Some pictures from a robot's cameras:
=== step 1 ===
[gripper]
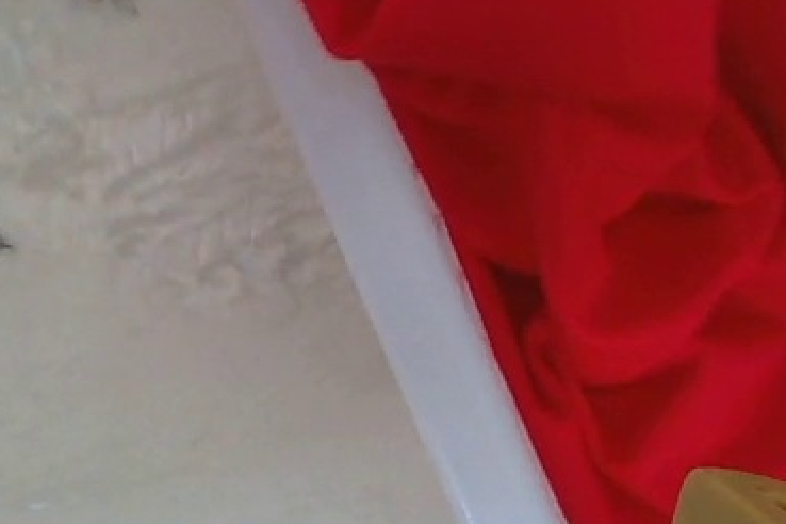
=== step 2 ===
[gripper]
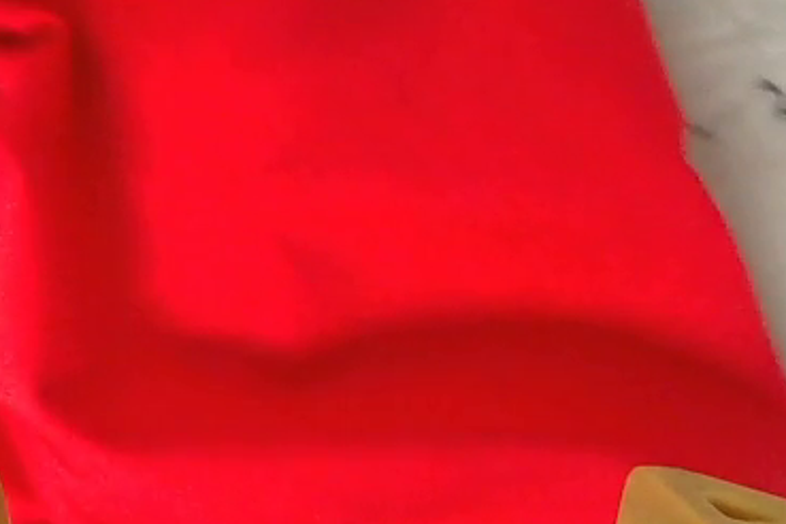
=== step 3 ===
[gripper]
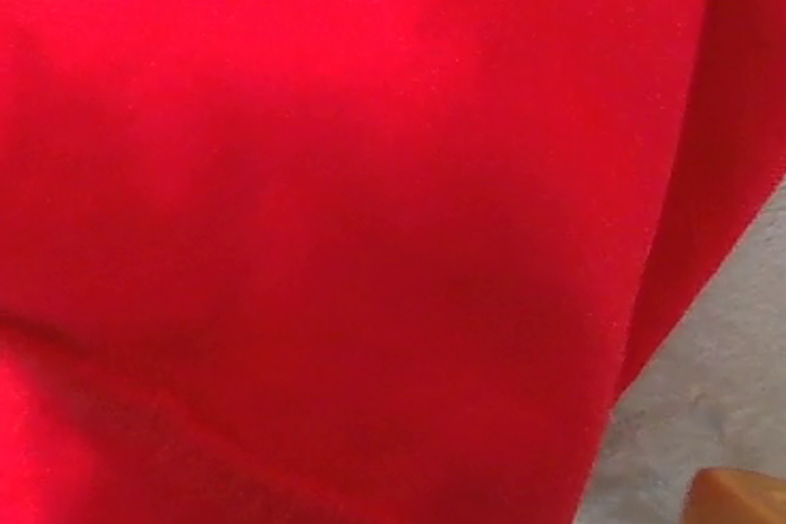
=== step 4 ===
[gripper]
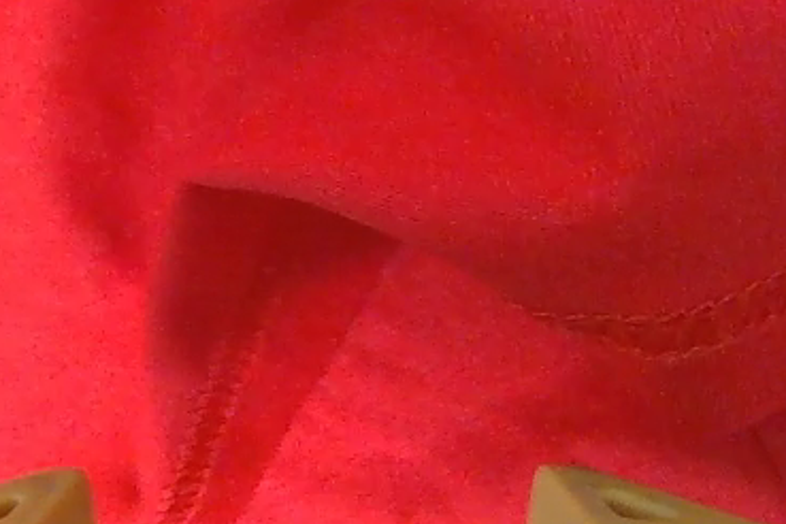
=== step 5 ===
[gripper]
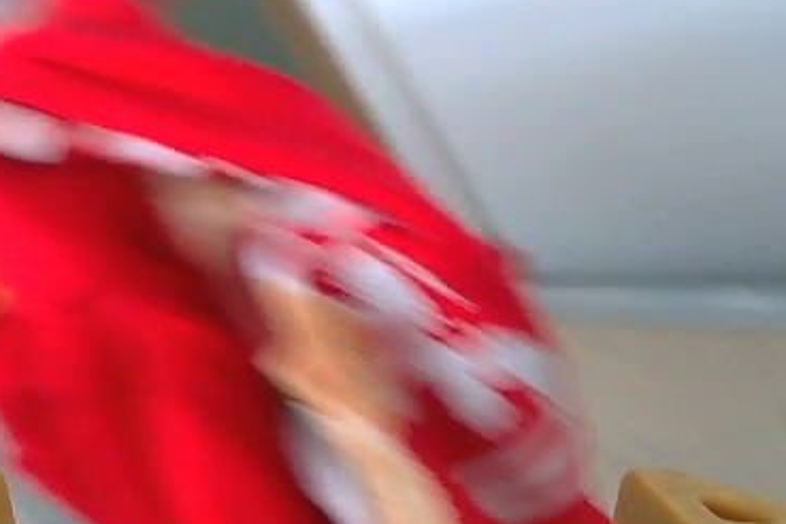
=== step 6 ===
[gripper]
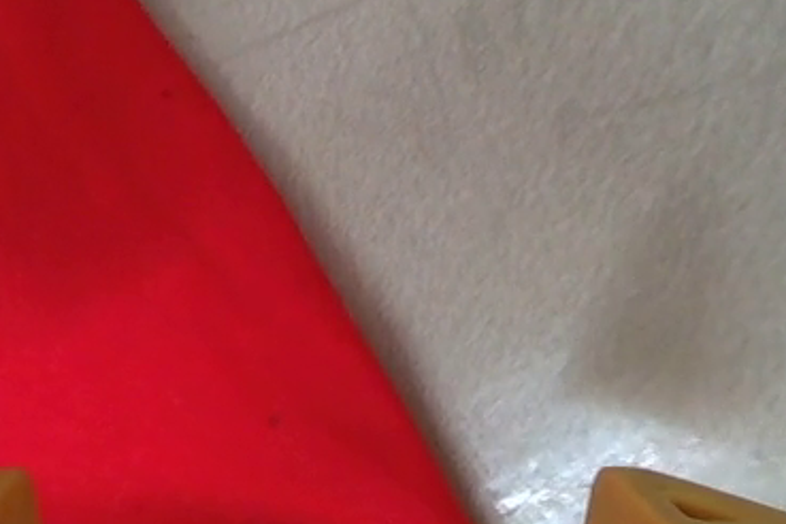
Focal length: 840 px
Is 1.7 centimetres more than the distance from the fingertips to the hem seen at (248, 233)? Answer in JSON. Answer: {"answer": false}
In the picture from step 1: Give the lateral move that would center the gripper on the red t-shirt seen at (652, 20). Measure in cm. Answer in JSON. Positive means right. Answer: {"right_cm": 4.8}
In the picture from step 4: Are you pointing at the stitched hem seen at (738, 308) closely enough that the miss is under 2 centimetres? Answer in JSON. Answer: {"answer": false}
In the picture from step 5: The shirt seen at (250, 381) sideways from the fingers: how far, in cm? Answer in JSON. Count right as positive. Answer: {"right_cm": -1.6}
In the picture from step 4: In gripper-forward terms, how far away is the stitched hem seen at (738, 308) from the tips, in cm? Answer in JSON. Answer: {"answer_cm": 1.5}
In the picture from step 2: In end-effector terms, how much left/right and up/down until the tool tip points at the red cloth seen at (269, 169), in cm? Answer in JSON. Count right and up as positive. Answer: {"right_cm": -0.9, "up_cm": 0.3}
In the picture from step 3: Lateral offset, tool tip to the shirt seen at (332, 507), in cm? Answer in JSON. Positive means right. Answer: {"right_cm": 0.3}
